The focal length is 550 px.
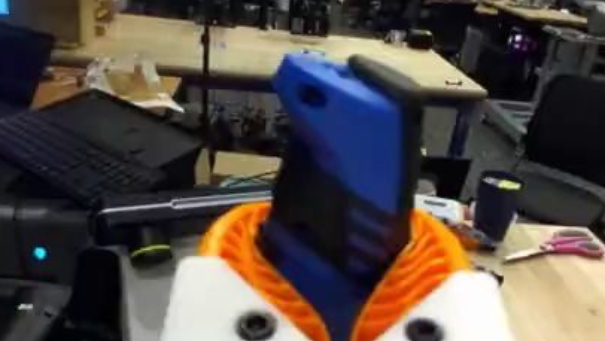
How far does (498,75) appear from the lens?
4839 millimetres

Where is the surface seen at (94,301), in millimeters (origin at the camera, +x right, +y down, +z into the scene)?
(-123, 78, 328)

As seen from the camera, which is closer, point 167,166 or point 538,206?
point 167,166

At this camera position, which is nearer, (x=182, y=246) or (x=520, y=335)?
(x=182, y=246)

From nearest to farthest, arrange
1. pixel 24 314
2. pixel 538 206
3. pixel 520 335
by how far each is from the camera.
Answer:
pixel 24 314 → pixel 520 335 → pixel 538 206

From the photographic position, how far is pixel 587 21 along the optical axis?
4.121 m

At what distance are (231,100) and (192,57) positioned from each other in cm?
134.4

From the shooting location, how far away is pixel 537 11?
4488 millimetres

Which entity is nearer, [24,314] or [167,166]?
[24,314]

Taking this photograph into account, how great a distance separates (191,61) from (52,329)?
212.3 cm

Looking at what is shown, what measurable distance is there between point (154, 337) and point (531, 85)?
5007 millimetres

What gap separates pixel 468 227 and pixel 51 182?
2.365ft

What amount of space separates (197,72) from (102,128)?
109.4 cm

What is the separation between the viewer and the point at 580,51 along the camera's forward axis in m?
3.971

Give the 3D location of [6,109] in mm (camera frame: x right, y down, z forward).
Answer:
(-818, -169, 1559)

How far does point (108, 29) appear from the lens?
279.0 cm

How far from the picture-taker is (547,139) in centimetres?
217.5

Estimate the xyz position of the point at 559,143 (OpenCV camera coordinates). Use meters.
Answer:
(1.035, -0.108, 2.147)

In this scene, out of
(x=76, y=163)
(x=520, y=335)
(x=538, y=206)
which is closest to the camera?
(x=520, y=335)

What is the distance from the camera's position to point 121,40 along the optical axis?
2.574 metres

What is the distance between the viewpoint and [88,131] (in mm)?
1209

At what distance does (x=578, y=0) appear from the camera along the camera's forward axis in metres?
4.487

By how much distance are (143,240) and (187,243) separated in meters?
0.022
